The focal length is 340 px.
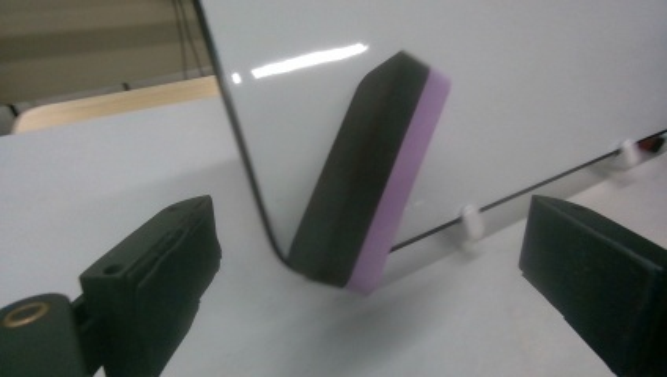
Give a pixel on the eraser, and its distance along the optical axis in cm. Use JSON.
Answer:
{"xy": [370, 178], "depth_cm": 14.3}

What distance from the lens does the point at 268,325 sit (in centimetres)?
19.4

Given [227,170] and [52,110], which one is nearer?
[227,170]

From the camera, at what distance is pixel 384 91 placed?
0.493 feet

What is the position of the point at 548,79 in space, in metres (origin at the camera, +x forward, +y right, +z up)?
(0.245, 0.155, 0.079)

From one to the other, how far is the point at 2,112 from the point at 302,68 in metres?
1.228

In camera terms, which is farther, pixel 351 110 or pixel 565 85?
pixel 565 85

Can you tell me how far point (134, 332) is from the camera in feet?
0.200

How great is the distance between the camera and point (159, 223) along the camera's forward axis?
0.256 feet

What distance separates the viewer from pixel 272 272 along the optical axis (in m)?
0.218

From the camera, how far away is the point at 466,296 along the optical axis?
0.210 metres

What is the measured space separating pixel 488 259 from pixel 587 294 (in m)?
0.166

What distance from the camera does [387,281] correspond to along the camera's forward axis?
0.216 meters

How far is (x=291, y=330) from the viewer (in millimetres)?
193

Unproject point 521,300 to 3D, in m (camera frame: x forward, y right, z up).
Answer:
(0.209, 0.116, -0.069)

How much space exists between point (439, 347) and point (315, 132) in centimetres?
13.7

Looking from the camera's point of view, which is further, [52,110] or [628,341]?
[52,110]

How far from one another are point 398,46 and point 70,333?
200 mm
